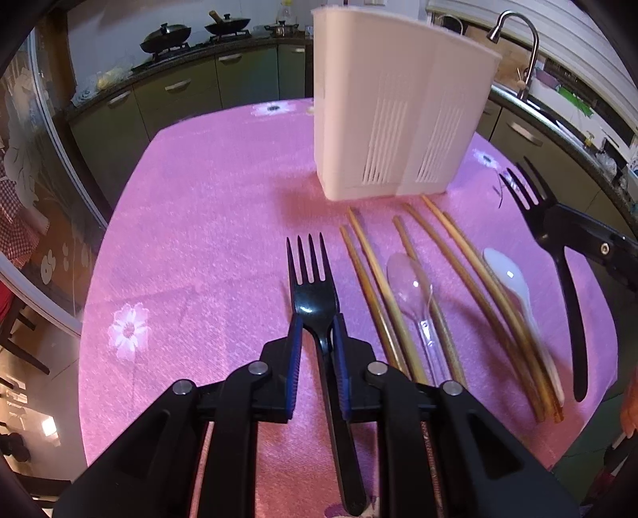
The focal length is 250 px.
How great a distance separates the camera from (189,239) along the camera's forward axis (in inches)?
7.21

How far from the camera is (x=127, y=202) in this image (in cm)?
21.4

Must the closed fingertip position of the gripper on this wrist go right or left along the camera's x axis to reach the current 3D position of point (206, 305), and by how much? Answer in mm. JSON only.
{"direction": "left", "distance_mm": 73}

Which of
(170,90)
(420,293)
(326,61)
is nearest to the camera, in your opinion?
(326,61)

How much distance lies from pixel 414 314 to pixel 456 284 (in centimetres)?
4.8

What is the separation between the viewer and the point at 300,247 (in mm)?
161

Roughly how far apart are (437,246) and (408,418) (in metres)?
0.161

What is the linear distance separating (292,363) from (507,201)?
314 mm

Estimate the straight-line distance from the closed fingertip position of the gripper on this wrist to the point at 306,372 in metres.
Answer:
0.029

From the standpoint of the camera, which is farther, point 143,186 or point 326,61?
point 143,186

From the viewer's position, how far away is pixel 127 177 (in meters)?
1.065

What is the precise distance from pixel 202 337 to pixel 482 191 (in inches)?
12.62

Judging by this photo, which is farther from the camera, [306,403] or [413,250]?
[413,250]

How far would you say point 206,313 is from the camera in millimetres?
148

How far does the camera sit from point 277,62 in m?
1.153

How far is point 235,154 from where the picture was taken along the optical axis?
25.8 centimetres

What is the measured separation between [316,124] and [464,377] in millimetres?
222

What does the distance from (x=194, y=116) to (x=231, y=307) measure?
1451 millimetres

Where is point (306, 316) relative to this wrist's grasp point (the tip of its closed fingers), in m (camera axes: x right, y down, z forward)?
(-0.005, -0.006, -0.003)

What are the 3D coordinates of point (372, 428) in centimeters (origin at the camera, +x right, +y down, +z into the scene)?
(3.1, 9.3, 11.1)

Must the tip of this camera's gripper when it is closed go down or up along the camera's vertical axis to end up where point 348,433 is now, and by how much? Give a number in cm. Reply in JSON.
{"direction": "down", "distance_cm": 3.9}

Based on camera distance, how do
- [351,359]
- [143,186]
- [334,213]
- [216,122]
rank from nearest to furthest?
1. [351,359]
2. [334,213]
3. [143,186]
4. [216,122]

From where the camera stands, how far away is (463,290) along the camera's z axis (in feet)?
0.534

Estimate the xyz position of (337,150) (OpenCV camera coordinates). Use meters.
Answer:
(0.015, -0.082, 0.166)

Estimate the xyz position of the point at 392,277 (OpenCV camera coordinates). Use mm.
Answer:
(54, 11, 168)

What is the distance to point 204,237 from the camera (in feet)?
0.605

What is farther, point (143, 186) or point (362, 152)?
point (143, 186)
